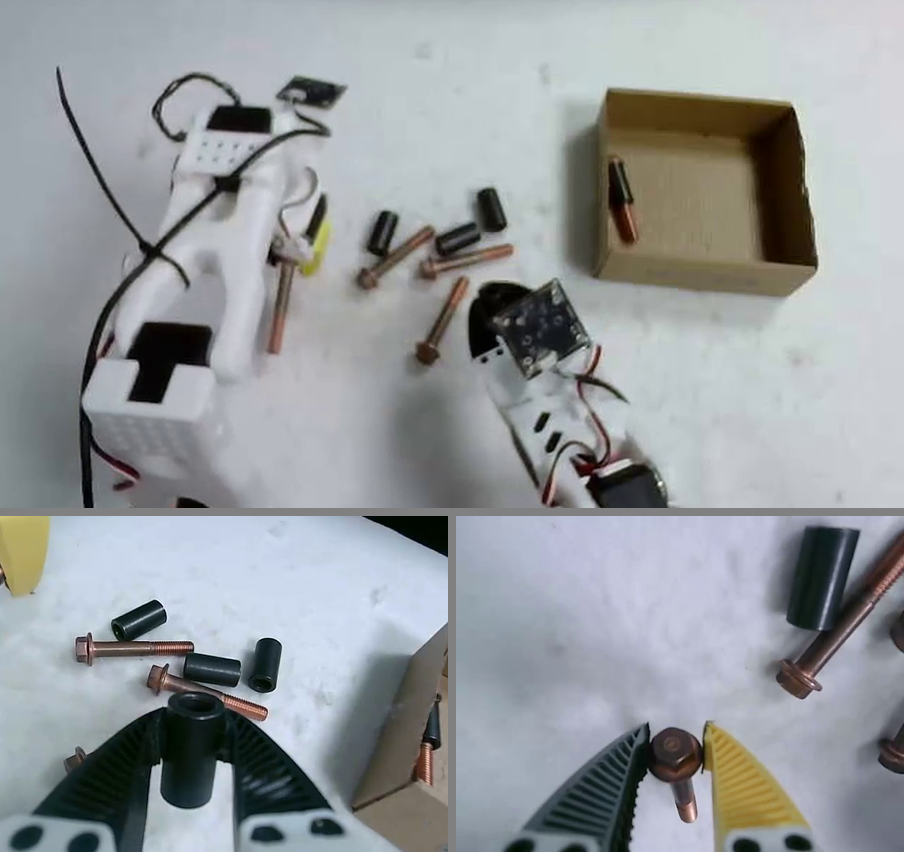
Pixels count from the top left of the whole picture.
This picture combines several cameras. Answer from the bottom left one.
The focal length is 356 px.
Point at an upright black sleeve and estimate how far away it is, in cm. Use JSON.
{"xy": [192, 753], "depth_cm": 12.3}
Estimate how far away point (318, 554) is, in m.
0.327
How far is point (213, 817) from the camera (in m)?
0.178
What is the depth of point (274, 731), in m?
0.213
